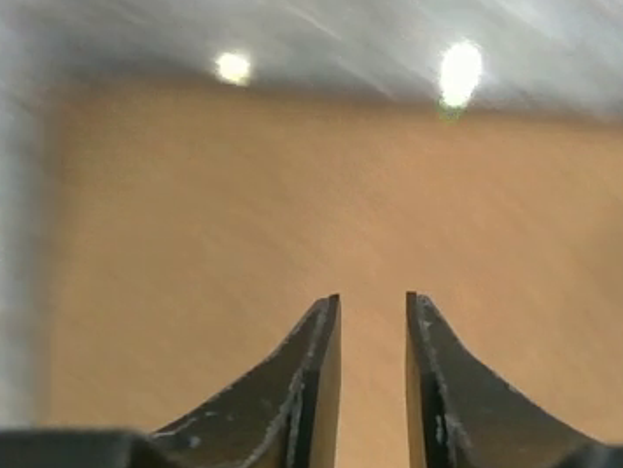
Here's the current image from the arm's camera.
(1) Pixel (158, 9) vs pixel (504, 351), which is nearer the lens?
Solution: pixel (158, 9)
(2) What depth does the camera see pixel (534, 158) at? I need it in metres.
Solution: about 0.264 meters
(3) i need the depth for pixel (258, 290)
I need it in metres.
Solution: about 0.241 meters
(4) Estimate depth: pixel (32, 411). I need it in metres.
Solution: about 0.228 meters
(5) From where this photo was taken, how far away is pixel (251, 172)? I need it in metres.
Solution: about 0.221 meters
